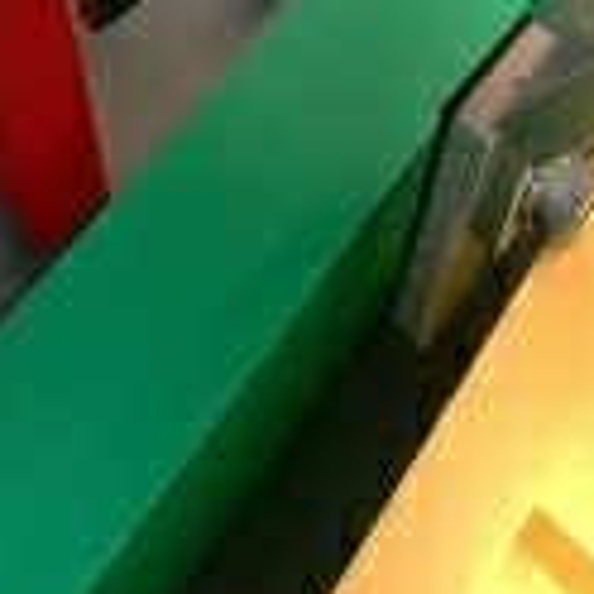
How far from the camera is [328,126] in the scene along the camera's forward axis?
0.143m

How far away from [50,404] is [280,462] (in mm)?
53

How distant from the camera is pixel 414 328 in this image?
0.463 ft

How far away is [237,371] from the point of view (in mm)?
122

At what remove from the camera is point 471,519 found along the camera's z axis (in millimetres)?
96

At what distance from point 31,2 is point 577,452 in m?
0.108

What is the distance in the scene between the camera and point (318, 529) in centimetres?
14.9

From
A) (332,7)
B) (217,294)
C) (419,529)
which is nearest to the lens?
(419,529)

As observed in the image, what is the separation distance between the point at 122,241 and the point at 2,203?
0.208 feet

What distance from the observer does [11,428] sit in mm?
116

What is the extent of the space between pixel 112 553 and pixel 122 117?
10.5 cm

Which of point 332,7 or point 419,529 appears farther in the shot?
point 332,7

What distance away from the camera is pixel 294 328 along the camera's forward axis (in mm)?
130

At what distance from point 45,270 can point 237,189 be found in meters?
0.060

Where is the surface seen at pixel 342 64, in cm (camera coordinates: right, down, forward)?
(0.9, -3.5, 15.0)

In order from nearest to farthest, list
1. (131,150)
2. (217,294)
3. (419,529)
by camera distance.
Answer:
(419,529), (217,294), (131,150)

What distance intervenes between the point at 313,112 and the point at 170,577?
2.76 inches

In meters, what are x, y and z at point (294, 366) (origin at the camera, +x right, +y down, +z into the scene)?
(-0.001, 0.009, 0.138)

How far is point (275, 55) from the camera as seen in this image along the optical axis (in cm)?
15.0

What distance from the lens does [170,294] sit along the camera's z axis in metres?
0.127

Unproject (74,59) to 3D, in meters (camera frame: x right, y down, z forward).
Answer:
(-0.046, -0.037, 0.151)

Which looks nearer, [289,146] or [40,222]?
[289,146]
